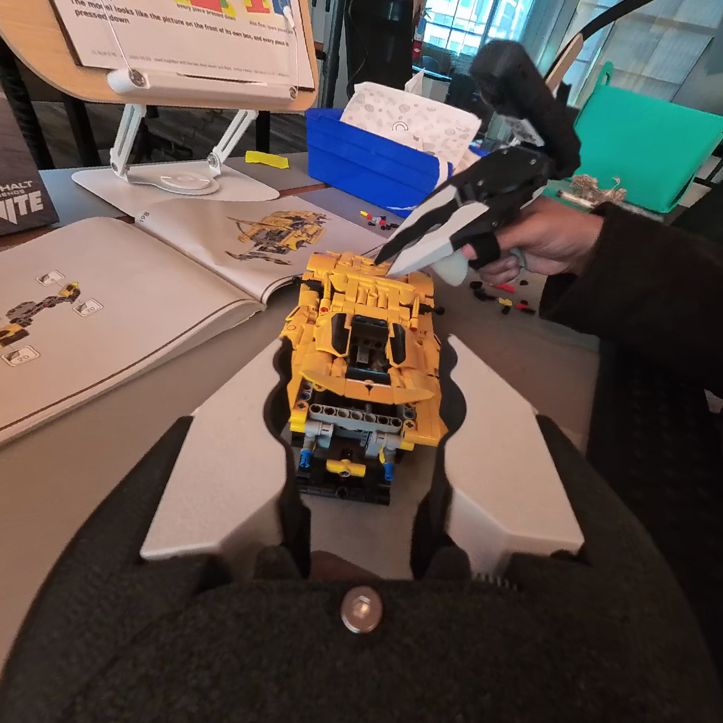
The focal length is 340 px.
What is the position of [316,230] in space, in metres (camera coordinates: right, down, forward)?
(-0.061, -0.181, 0.483)

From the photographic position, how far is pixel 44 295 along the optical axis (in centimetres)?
27.9

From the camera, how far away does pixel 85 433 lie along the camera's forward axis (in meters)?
0.21

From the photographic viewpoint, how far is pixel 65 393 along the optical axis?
0.22 metres

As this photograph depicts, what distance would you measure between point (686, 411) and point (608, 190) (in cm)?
108.7

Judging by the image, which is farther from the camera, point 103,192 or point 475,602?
point 103,192

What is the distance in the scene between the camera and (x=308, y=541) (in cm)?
18.5

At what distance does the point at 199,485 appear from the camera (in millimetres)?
72

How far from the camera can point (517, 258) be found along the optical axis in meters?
0.34

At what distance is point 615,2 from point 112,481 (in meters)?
7.80

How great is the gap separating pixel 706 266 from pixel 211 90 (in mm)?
495

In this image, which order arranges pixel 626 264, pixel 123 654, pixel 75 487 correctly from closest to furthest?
pixel 123 654 → pixel 75 487 → pixel 626 264

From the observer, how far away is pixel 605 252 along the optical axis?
0.30 m

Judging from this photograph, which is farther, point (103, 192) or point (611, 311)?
point (103, 192)

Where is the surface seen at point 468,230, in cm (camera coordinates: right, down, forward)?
(8.9, -10.7, 28.3)

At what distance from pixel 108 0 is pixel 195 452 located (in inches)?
17.06

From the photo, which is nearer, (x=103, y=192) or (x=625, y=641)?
(x=625, y=641)

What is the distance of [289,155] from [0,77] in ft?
4.51

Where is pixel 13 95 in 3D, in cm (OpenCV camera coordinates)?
(-127.6, -97.8, 133.2)

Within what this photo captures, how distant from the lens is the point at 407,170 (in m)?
0.54

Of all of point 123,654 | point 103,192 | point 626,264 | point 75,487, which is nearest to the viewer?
point 123,654

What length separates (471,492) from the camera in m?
0.07

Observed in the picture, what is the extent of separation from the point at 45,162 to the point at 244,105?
1.69 metres
